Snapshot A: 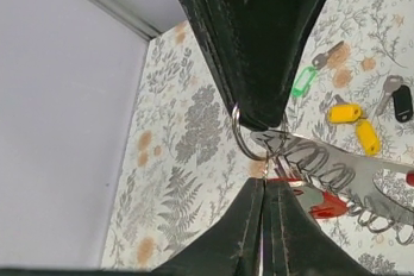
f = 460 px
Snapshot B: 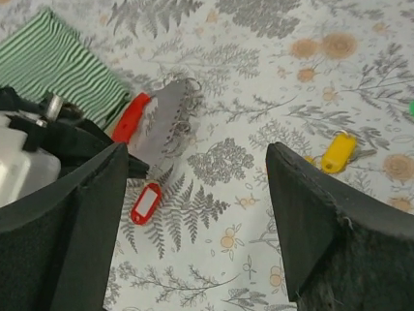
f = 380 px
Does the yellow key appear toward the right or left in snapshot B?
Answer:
Right
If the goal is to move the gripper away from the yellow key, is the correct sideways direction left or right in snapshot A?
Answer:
Left
